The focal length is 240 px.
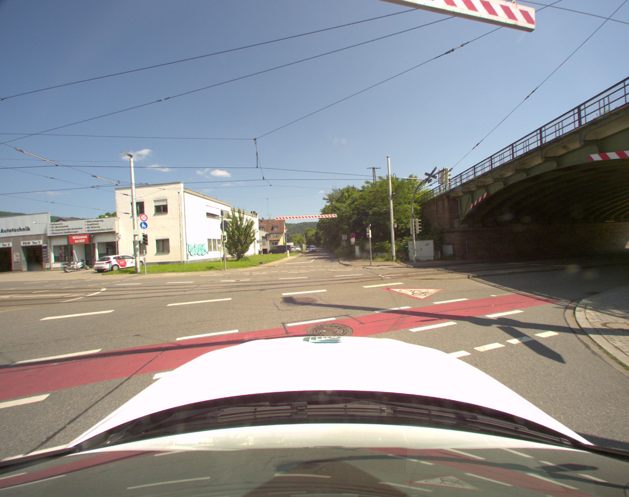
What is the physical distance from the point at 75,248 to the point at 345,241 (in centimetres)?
3461

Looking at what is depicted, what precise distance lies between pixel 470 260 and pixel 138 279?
2440cm

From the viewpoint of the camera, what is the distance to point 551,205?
1995 centimetres

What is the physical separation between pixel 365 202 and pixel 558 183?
1602cm

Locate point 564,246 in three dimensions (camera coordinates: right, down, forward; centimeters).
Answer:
(2368, -3, 2270)

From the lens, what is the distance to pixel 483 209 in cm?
1962

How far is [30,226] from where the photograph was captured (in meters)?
27.9

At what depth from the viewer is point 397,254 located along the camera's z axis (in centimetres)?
2241

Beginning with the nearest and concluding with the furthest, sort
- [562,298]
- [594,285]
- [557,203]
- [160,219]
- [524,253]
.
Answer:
[562,298] < [594,285] < [557,203] < [524,253] < [160,219]

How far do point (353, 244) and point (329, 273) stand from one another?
1264cm

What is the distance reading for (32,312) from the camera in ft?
21.6

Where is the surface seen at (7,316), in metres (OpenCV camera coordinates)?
(-8.16, 1.80, 6.17)

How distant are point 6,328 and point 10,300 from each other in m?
6.44

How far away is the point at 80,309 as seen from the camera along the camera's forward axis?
22.2 ft

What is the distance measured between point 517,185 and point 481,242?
19.0 feet

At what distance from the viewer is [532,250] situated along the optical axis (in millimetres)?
21653

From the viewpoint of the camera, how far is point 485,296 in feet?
21.8

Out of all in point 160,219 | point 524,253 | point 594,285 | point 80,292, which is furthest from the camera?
point 160,219

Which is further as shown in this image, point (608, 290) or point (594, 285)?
point (594, 285)

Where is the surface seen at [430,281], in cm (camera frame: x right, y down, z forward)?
(424, 130, 891)

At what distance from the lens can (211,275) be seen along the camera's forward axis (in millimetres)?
16206

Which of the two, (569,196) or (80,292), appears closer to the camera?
(80,292)

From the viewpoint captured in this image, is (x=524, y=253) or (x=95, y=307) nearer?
(x=95, y=307)
